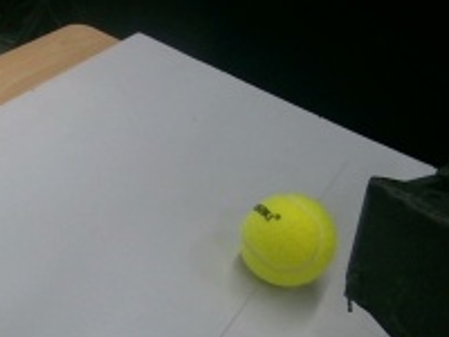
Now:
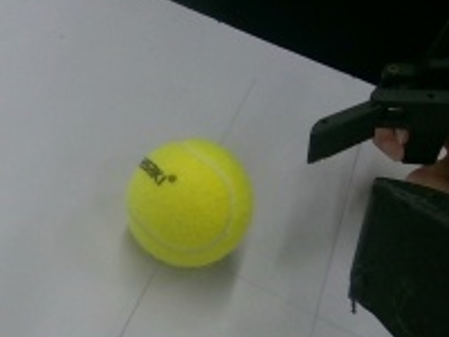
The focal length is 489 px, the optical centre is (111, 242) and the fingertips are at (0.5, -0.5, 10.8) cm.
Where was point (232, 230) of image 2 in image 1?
[319, 258]
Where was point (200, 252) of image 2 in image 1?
[294, 272]
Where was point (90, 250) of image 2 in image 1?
[209, 267]
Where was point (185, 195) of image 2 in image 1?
[286, 228]
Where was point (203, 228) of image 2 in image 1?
[297, 253]
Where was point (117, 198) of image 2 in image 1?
[234, 234]
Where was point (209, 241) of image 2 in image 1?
[302, 264]
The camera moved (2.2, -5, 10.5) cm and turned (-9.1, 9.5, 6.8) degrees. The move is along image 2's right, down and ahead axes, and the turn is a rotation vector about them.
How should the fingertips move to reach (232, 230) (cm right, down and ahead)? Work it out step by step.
Same point in image 1: (319, 258)
Lens distortion: small
Corrected for the turn = (319, 258) rotated by (9.1, -9.5, -6.8) degrees = (226, 162)
Disparity in y = 162 - 230 = -68 px
Pixels from centre = 162 - 242 = -80 px
Depth = (focal length * move down - pixels from centre * move ahead) / disparity = (489 * (-5) - (-80) * 10.5) / (-68) = (-2445 - (-840)) / (-68) = -1605 / (-68) = 23.6 cm
Right of the camera = (x - centre x) * depth / focal length = (232 - 111) * 23.6 / 489 = 5.8 cm
Down from the camera = (y - centre y) * depth / focal length = (230 - 242) * 23.6 / 489 = -0.6 cm
From the fingertips = (right, down, depth) - fingertips = (5.8, -0.6, 23.6) - (0.5, -0.5, 10.8) = (5.3, -0.1, 12.8) cm
Would closing now pinch that exact spot? no
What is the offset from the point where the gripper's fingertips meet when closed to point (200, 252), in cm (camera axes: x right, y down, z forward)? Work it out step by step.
Same point in image 1: (294, 272)
Lens distortion: small
Corrected for the turn = (294, 272) rotated by (9.1, -9.5, -6.8) degrees = (205, 178)
Disparity in y = 178 - 252 = -74 px
Pixels from centre = 178 - 242 = -64 px
Depth = (focal length * move down - pixels from centre * move ahead) / disparity = (489 * (-5) - (-64) * 10.5) / (-74) = (-2445 - (-672)) / (-74) = -1773 / (-74) = 24.0 cm
Right of the camera = (x - centre x) * depth / focal length = (200 - 111) * 24.0 / 489 = 4.4 cm
Down from the camera = (y - centre y) * depth / focal length = (252 - 242) * 24.0 / 489 = 0.5 cm
From the fingertips = (right, down, depth) - fingertips = (4.4, 0.5, 24.0) - (0.5, -0.5, 10.8) = (3.9, 1.0, 13.2) cm
Would closing now pinch that exact spot? no
